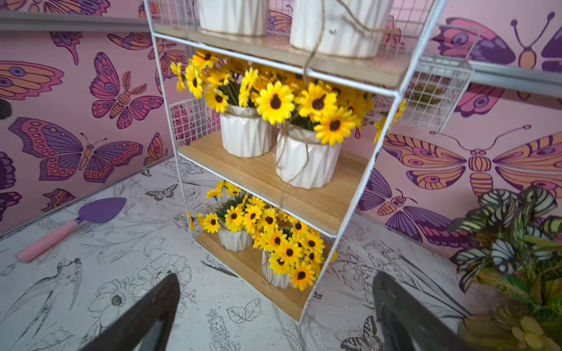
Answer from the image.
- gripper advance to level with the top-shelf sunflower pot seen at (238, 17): 22 centimeters
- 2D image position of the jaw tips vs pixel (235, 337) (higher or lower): Higher
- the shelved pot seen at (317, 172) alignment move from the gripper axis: Right 5 centimeters, down 3 centimeters
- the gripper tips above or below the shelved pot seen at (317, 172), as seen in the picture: Below
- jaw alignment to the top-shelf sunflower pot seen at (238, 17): Left 5 centimeters, up 14 centimeters
